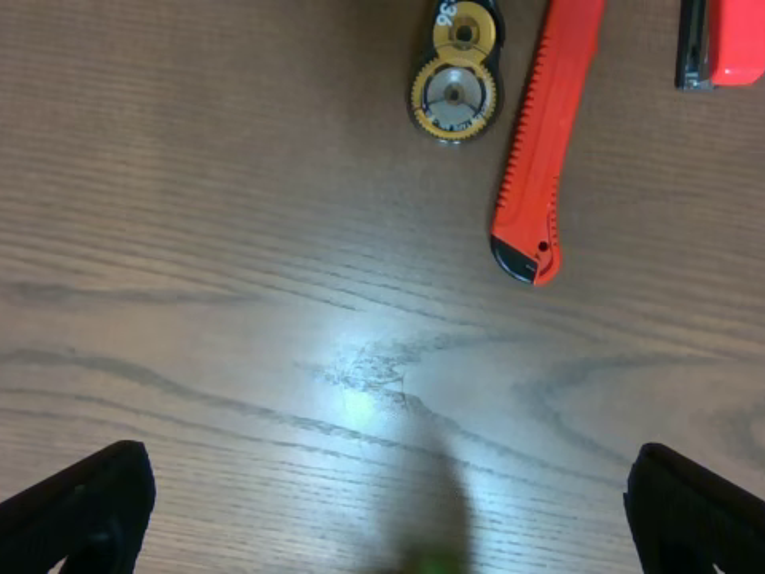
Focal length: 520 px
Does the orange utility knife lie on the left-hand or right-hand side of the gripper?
right
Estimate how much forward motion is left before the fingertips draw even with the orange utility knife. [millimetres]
around 171 millimeters
